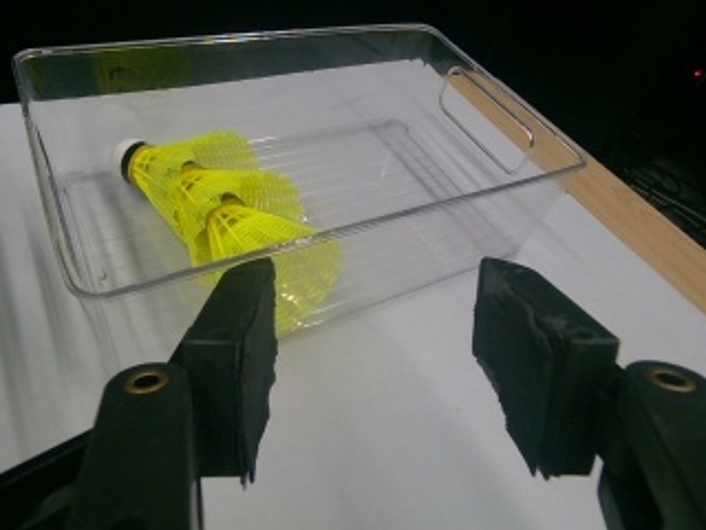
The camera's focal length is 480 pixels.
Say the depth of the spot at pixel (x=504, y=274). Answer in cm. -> 8.8cm
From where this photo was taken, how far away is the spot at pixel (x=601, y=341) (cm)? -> 7.0cm
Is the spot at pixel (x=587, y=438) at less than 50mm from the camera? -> No
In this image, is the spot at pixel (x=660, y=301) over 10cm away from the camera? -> Yes
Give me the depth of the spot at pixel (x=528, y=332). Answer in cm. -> 7.8cm
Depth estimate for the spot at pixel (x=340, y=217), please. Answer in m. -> 0.307m
